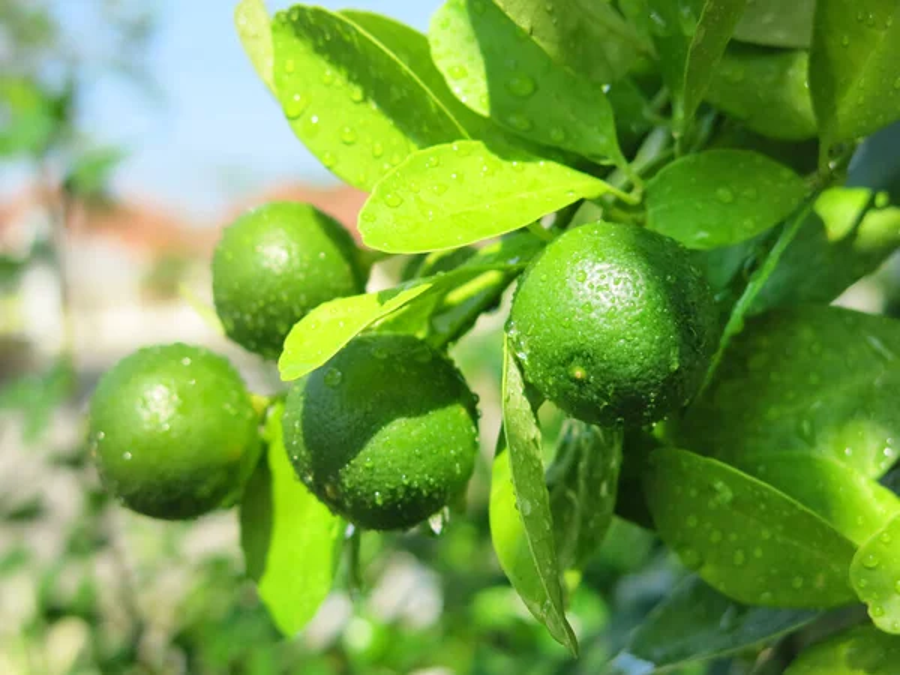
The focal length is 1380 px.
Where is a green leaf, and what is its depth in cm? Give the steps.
Location: (527, 509)
Endpoints: (506, 341), (575, 653)
Size in the image = sqrt((575 - 506)^2 + (653 - 341)^2) = 320 px
Real size ≈ 6.1 cm
Distance = focal length * real size / size in the image = 1380 * 6.1 / 320 = 26.3 cm
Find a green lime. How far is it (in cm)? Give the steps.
Location: (614, 324)
Endpoints: (522, 276), (705, 371)
Size in the image = sqrt((705 - 522)^2 + (371 - 276)^2) = 206 px
Real size ≈ 4.0 cm
Distance = focal length * real size / size in the image = 1380 * 4.0 / 206 = 26.8 cm
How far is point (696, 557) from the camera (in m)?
0.301
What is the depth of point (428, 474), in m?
0.295
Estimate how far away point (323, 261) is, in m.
0.337
